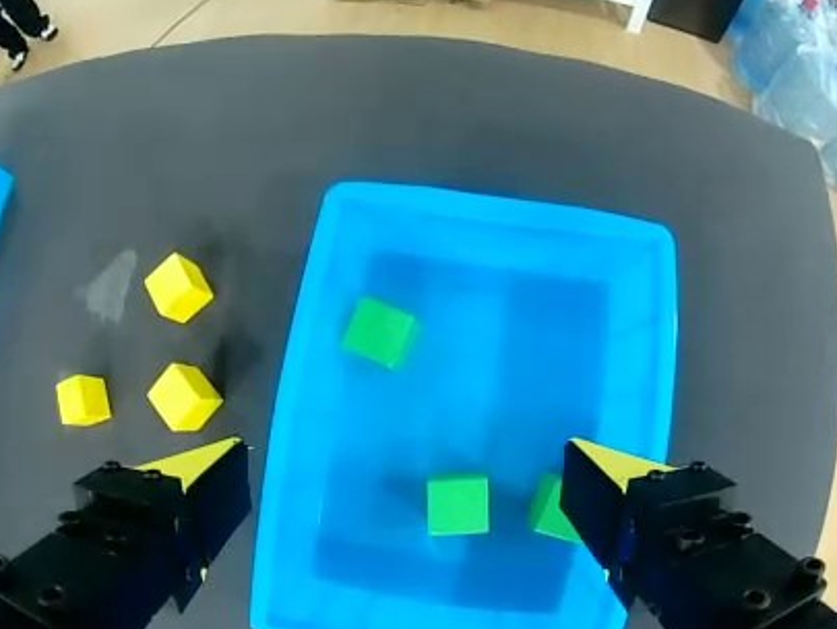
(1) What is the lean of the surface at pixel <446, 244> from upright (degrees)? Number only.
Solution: 1
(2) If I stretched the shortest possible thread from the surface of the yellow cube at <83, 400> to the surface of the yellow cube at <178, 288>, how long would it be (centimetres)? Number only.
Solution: 8
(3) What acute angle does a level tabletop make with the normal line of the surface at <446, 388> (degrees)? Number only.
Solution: 89
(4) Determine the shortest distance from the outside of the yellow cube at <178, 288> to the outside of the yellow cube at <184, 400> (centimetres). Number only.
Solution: 3
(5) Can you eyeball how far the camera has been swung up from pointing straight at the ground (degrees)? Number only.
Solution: 13
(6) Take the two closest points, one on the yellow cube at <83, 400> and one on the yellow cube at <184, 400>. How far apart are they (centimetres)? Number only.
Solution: 6
